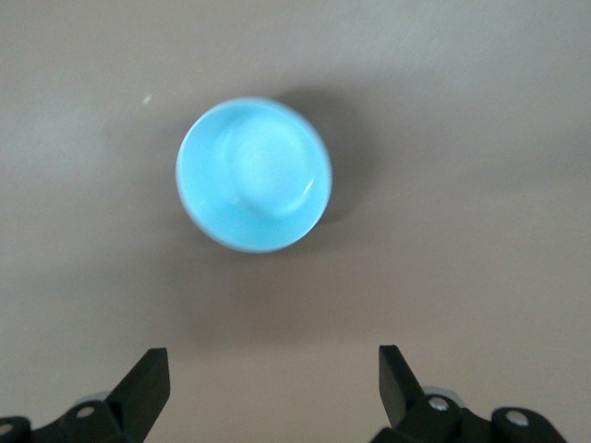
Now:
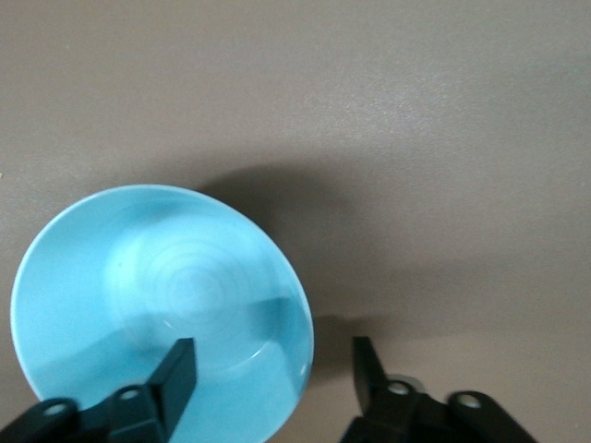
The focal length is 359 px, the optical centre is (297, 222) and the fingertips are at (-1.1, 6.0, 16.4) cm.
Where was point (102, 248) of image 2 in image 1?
[215, 141]
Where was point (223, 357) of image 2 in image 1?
[280, 204]
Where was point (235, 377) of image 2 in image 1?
[291, 214]
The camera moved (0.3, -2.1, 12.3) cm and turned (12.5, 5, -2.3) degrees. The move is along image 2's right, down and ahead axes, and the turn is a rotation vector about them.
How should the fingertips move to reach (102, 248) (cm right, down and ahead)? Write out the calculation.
Same point in image 1: (215, 141)
Lens distortion: small
Without the rotation = (215, 141) rotated by (-12.5, -5, 2.3) degrees = (186, 216)
Shift in x = 186 - 102 = 84 px
Pixels from centre = 186 - 297 = -111 px
Depth = (focal length * move right - pixels from centre * move ahead) / shift = (359 * 0.3 - (-111) * 12.3) / 84 = (107.7 - (-1365.3)) / 84 = 1473 / 84 = 17.5 cm
Right of the camera = (x - centre x) * depth / focal length = (102 - 297) * 17.5 / 359 = -9.5 cm
Down from the camera = (y - centre y) * depth / focal length = (248 - 222) * 17.5 / 359 = 1.3 cm
From the fingertips = (right, down, depth) - fingertips = (-9.5, 1.3, 17.5) - (-1.1, 6.0, 16.4) = (-8.4, -4.7, 1.1) cm
If I closed now, would that point be between the fingertips? no
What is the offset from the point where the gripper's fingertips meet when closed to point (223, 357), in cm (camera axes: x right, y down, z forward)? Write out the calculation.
Same point in image 1: (280, 204)
Lens distortion: small
Without the rotation = (280, 204) rotated by (-12.5, -5, 2.3) degrees = (247, 282)
Shift in y = 282 - 357 = -75 px
Pixels from centre = 282 - 222 = 60 px
Depth = (focal length * move down - pixels from centre * move ahead) / shift = (359 * (-2.1) - 60 * 12.3) / (-75) = (-753.9 - 738) / (-75) = -1491.9 / (-75) = 19.9 cm
Right of the camera = (x - centre x) * depth / focal length = (223 - 297) * 19.9 / 359 = -4.1 cm
Down from the camera = (y - centre y) * depth / focal length = (357 - 222) * 19.9 / 359 = 7.5 cm
From the fingertips = (right, down, depth) - fingertips = (-4.1, 7.5, 19.9) - (-1.1, 6.0, 16.4) = (-3.0, 1.5, 3.5) cm
If I closed now, would that point be between the fingertips? no
